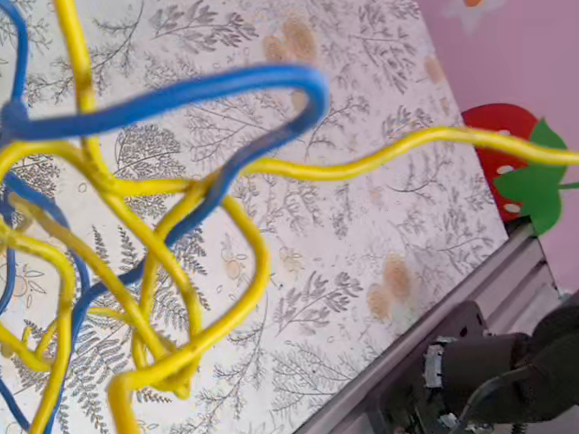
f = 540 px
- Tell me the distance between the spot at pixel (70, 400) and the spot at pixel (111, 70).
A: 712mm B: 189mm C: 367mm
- B
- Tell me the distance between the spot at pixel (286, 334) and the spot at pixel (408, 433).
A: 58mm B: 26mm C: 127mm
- C
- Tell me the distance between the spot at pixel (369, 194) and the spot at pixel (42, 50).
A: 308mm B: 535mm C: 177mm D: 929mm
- A
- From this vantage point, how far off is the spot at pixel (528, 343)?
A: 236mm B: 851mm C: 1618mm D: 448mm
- D
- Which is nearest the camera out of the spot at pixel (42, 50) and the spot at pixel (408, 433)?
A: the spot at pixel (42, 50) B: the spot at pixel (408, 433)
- A
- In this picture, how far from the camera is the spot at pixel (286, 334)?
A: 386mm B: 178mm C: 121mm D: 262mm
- A
